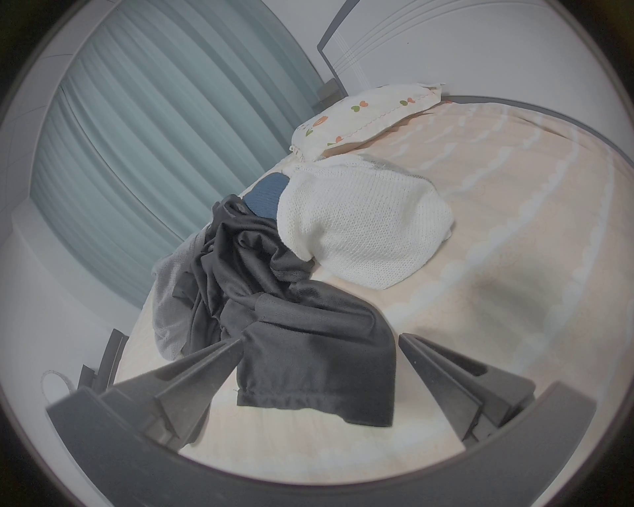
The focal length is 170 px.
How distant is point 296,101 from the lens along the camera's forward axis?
0.957 metres

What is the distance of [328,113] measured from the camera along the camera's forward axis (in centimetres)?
38.8

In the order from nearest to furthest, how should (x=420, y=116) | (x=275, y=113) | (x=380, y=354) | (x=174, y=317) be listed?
1. (x=380, y=354)
2. (x=174, y=317)
3. (x=420, y=116)
4. (x=275, y=113)

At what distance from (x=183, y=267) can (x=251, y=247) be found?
0.551ft

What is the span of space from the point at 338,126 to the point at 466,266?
417mm

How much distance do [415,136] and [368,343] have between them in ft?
1.247

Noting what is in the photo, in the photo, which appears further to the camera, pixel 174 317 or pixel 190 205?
pixel 190 205

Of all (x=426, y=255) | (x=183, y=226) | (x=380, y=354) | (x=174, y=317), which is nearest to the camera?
(x=380, y=354)

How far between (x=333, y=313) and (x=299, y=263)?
67mm

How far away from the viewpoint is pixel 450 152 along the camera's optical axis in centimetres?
19.1

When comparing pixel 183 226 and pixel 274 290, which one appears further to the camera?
pixel 183 226

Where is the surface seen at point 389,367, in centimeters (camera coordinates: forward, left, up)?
(9.3, -4.8, -7.4)

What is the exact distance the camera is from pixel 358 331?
0.379 ft

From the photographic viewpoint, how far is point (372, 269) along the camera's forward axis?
0.137 m

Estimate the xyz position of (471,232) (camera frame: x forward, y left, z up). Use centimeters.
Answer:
(11.6, -13.5, 1.8)

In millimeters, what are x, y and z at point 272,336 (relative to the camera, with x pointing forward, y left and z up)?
(140, 38, -73)

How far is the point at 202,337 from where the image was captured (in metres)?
0.185

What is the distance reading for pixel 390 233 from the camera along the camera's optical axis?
12.2cm

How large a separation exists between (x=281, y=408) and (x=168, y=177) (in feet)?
5.289

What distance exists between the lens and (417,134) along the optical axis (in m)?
0.272

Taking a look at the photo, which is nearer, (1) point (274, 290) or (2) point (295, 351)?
(2) point (295, 351)

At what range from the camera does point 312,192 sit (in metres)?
0.131

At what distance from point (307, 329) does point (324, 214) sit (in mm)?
92
